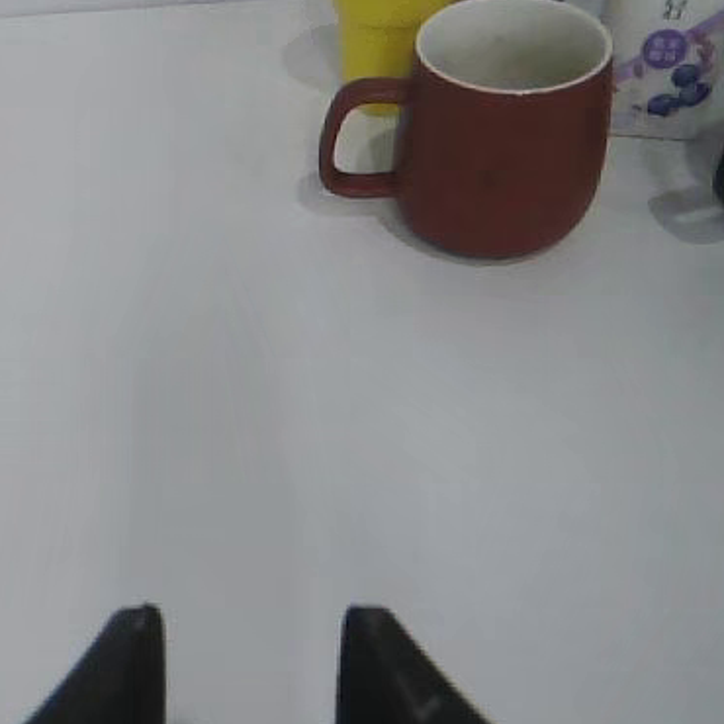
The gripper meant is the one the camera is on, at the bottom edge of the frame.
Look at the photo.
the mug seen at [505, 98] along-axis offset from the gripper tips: 11.4 inches
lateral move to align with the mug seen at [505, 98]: 4.0 inches right
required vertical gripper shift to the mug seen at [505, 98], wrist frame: 2.3 inches up
